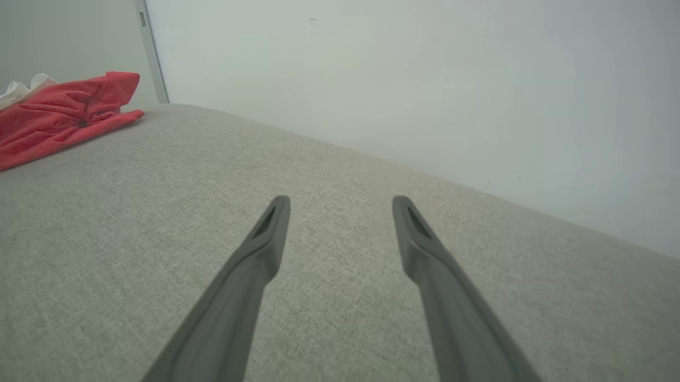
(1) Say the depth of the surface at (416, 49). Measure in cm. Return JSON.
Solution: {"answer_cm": 40.5}
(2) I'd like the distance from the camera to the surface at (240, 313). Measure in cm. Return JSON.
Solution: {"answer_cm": 6.4}
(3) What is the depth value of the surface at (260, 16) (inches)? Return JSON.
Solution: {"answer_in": 21.0}
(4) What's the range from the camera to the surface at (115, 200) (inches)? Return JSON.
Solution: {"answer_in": 8.2}
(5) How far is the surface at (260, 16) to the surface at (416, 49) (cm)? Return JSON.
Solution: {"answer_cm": 34.5}
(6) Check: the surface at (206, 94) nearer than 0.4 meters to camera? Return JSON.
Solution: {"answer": false}
